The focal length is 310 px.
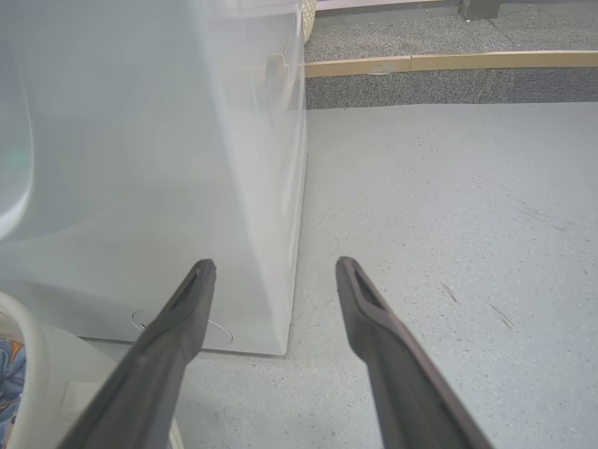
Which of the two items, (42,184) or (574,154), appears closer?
(42,184)

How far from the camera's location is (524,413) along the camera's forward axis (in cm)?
34.3

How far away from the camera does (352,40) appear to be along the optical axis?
76.6cm

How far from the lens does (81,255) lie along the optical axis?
212mm

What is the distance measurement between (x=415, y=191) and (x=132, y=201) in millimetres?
518

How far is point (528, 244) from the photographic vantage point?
49.1cm

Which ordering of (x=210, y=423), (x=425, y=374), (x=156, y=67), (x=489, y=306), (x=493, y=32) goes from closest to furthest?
(x=425, y=374)
(x=156, y=67)
(x=210, y=423)
(x=489, y=306)
(x=493, y=32)

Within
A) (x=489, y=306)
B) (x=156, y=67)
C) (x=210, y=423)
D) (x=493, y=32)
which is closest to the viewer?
(x=156, y=67)

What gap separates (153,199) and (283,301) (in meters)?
0.196

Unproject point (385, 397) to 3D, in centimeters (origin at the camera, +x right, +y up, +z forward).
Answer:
(1.9, -3.8, 6.8)

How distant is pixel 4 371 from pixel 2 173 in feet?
0.723

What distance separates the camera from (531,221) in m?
0.520

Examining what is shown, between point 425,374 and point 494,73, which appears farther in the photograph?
point 494,73

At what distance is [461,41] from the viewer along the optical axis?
0.730 metres

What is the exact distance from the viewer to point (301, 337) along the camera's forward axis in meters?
0.401

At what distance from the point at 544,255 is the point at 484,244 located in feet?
0.270

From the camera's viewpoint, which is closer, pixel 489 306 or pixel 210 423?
pixel 210 423

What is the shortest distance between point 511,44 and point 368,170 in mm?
460

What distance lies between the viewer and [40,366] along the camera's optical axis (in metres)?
0.182

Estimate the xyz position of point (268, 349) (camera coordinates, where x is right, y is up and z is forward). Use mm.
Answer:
(-35, -139, 339)

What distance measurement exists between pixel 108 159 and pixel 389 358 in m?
0.148

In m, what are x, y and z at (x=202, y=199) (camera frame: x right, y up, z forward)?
(-0.052, 0.013, 0.159)

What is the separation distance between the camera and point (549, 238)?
49.5cm
